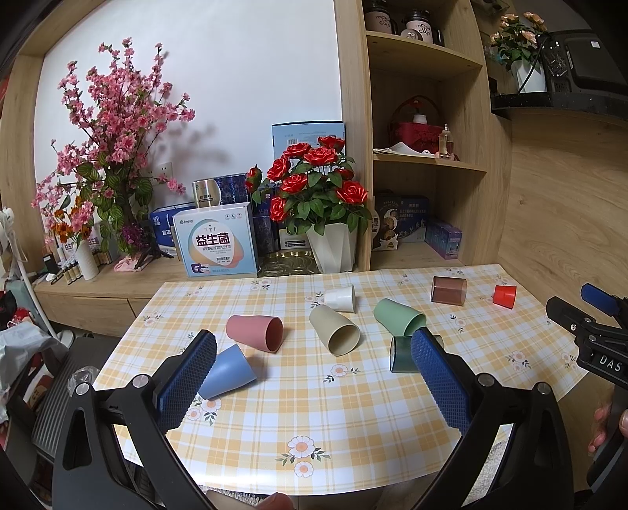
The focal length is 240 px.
the white cup seen at (341,300) / the beige cup seen at (334,326) distance: 118 mm
depth to the blue cup seen at (232,370): 347 mm
grip width for the beige cup seen at (334,326): 63 mm
the green cup seen at (397,317) depth (from camera): 450 mm
real distance the blue cup seen at (232,370) to the green cup seen at (397,317): 323 mm
